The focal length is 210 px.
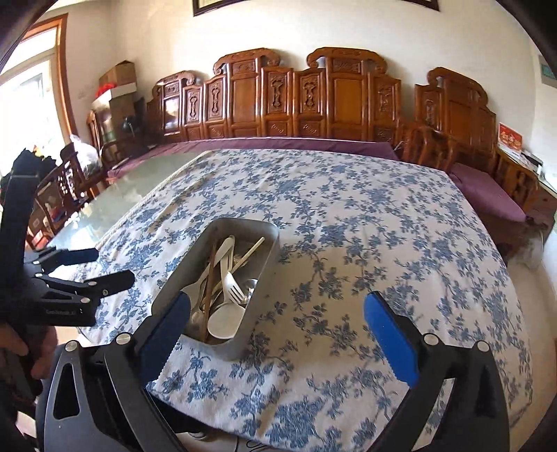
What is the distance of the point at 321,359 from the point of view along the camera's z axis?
219 mm

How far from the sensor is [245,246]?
370mm

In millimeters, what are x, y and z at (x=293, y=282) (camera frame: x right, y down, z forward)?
(25, 70, 312)

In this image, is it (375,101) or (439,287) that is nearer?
(439,287)

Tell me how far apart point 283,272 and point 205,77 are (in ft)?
5.64

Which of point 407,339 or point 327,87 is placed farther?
point 327,87

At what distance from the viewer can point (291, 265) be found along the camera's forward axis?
1.108ft

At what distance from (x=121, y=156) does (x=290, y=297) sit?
6.230 ft

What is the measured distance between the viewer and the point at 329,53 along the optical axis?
96.1cm

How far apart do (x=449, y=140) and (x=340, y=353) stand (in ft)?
2.99

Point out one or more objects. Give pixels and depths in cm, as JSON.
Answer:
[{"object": "white spoon", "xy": [224, 320], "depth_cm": 24.9}, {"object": "metal tray", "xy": [269, 264], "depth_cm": 28.9}, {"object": "bench", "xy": [348, 107], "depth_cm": 111.7}, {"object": "thin chopsticks", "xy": [209, 277], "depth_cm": 29.9}]

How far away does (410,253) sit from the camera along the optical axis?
13.02 inches

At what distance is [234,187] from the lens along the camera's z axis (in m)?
0.56

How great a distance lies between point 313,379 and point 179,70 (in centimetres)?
208.0

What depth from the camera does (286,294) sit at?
0.30 metres

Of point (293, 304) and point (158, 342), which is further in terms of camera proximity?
point (293, 304)

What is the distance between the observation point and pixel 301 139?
1.20 m

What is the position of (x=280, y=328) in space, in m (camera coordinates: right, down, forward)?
(0.004, 0.119, 0.256)
